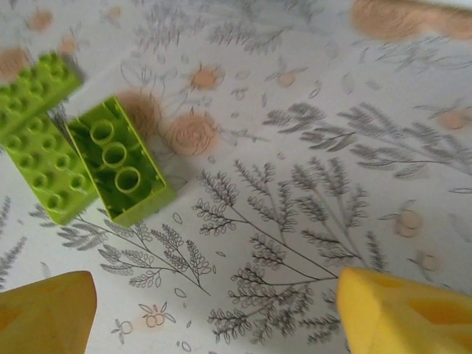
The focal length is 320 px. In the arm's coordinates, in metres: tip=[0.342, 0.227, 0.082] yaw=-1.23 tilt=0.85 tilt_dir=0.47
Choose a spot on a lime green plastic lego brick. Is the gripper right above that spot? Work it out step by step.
Lime green plastic lego brick: pixel (132, 188)
Where the gripper would land: (235, 290)
Offset right in the image ≈ -0.046 m
Offset up in the image ≈ 0.046 m
Image right, in the arm's axes = (cos(yaw), sin(yaw)) = (cos(-1.23), sin(-1.23)) = (0.334, -0.942)
Image up, in the arm's axes = (-sin(yaw), cos(yaw)) = (0.942, 0.334)
Move = offset right × image right + offset up × image up = -0.046 × (0.334, -0.942) + 0.046 × (0.942, 0.334) = (0.028, 0.059) m
Goal = tip + move = (0.342, 0.227) + (0.028, 0.059) = (0.370, 0.286) m
Distance to move = √(0.028² + 0.059²) = 0.065 m
Lined up (within 0.02 m)? 0.065 ≥ 0.02, so no
